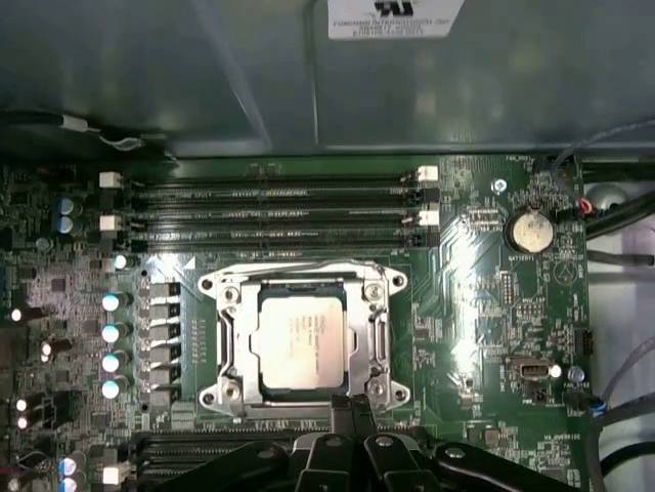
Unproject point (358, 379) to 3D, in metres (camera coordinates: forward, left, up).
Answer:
(0.191, -0.015, -0.061)

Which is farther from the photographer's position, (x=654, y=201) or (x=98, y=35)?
(x=654, y=201)

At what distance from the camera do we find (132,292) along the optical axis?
7.86 inches

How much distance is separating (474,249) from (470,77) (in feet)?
0.32

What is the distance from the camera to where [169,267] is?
20.0 centimetres

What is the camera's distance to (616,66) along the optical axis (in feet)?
0.39

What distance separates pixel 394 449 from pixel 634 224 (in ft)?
0.65

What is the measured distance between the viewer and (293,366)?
7.51 inches

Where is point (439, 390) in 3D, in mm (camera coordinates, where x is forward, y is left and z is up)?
(199, -55, -69)

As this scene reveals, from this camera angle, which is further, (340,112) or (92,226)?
(92,226)

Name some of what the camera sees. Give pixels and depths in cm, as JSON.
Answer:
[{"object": "motherboard", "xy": [491, 306], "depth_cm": 20.1}]

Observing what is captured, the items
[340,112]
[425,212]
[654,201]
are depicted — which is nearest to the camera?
[340,112]

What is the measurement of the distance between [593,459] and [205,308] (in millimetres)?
200

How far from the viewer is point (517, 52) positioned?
0.11m

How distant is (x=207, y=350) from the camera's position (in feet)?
0.65

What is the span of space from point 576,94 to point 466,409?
0.479ft

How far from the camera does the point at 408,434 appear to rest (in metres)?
0.19

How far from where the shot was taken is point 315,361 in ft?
0.63
